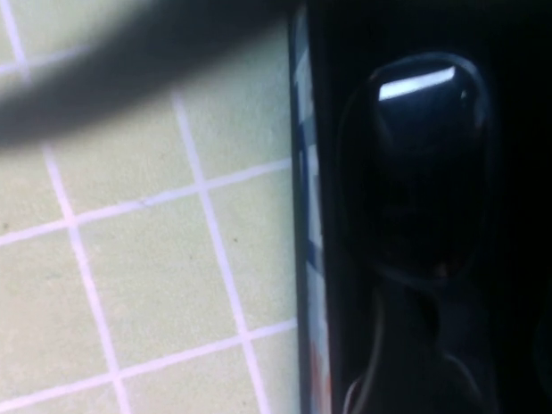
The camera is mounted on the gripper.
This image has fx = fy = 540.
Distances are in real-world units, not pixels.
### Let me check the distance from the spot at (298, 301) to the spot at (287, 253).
15 mm

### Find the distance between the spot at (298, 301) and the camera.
166 mm

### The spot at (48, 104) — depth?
161 mm

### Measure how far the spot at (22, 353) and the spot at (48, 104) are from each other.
74 mm

